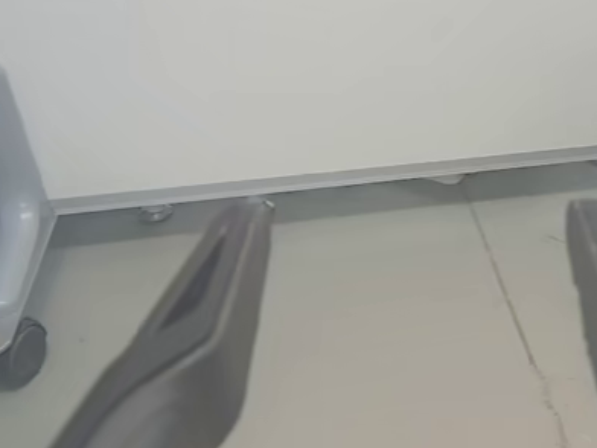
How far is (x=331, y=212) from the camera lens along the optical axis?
0.90m

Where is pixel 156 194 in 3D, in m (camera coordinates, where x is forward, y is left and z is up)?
(0.837, 0.149, 0.033)

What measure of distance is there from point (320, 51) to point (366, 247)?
0.23 meters

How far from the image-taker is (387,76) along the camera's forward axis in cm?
76.9

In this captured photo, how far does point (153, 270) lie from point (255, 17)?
0.984ft

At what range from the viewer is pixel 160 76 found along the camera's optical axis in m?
0.74

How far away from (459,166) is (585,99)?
166 millimetres

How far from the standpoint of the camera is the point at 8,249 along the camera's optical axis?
0.77 metres

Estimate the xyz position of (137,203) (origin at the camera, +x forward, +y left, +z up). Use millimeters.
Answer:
(842, 168, 24)

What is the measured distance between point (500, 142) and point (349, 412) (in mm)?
351

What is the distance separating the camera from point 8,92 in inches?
29.12

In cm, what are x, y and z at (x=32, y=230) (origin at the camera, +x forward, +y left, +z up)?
(78.9, 25.5, -0.4)

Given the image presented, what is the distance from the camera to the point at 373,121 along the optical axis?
80.3 cm

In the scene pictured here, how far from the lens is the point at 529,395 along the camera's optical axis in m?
0.68

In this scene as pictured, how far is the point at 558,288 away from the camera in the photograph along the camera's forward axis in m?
0.77

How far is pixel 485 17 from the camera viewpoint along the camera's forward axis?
0.73 metres
